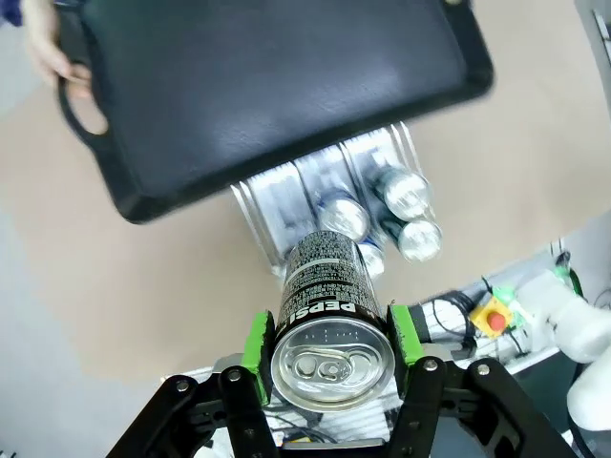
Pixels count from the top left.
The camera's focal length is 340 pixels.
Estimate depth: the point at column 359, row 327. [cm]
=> I'd estimate 13.2 centimeters.
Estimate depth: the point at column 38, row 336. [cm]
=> I'd estimate 56.1 centimeters.
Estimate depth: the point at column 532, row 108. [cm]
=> I'd estimate 46.2 centimeters.
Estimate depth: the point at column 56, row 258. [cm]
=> I'd estimate 52.2 centimeters.
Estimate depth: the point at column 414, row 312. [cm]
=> I'd estimate 70.5 centimeters.
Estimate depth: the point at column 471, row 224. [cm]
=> I'd estimate 51.9 centimeters.
